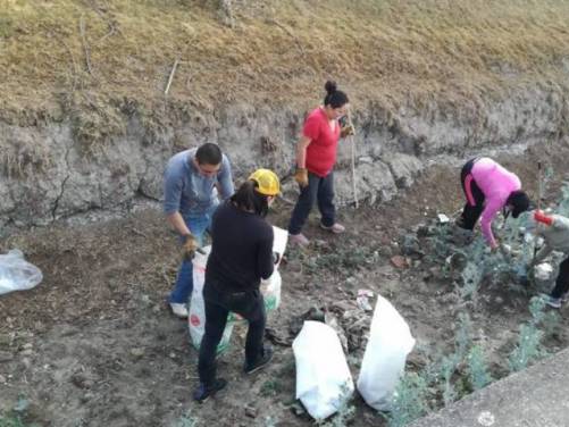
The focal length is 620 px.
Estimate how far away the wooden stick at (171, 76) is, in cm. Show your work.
Opposite edges: (178, 56), (165, 95)
Real span ≈ 35.5 cm
Apparent span = √((178 - 165)² + (95 - 56)²) = 41 px
Distance = focal length × real span / apparent span = 620 × 35.5 / 41 = 536.8 cm
